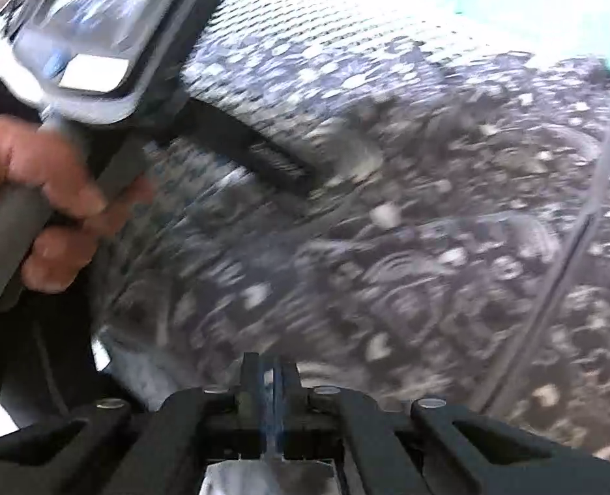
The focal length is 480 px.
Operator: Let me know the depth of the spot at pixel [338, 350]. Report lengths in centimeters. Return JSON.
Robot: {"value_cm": 20.6}
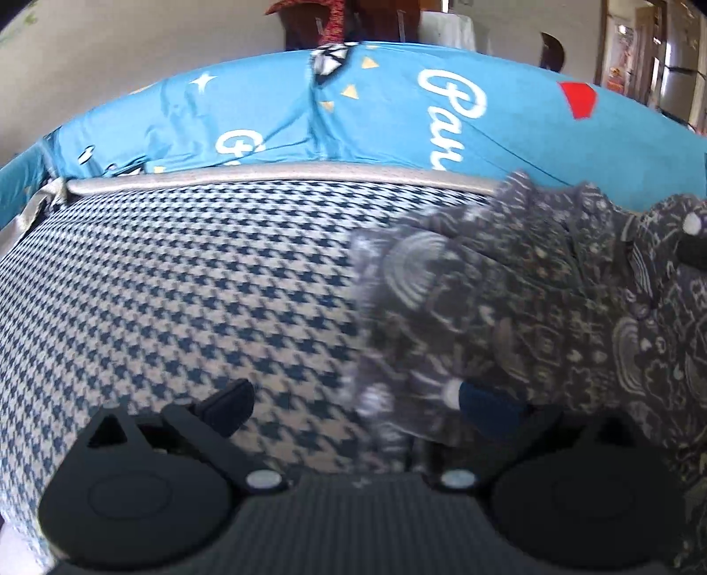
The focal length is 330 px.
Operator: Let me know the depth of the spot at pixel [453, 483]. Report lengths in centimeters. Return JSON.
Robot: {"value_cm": 5.9}
